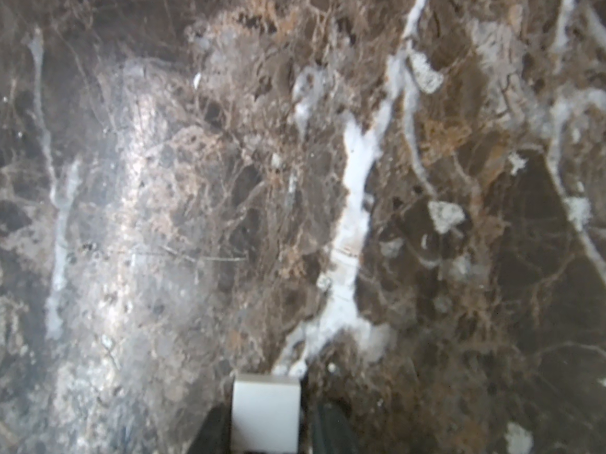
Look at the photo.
<question>In three-dimensional space, how far apart are the spot at pixel (3, 357) and the spot at pixel (229, 436), in cm?</question>
<answer>6.7</answer>
<question>What's the camera's distance to the spot at pixel (110, 300), in cm?</question>
<answer>9.6</answer>
<question>Work out how far the spot at pixel (228, 218) is from the spot at pixel (580, 255). Measure in cm.</question>
<answer>10.3</answer>
<question>How far does the spot at pixel (580, 255) lie from the point of view of this shot, in cm?</question>
<answer>11.0</answer>
<question>Give an estimate of the distance between the spot at pixel (321, 156) and the spot at pixel (580, 289). Measure in cm.</question>
<answer>8.4</answer>
<question>20 centimeters — is the spot at pixel (321, 156) closer than that to the camera? True or false?</question>
<answer>True.</answer>
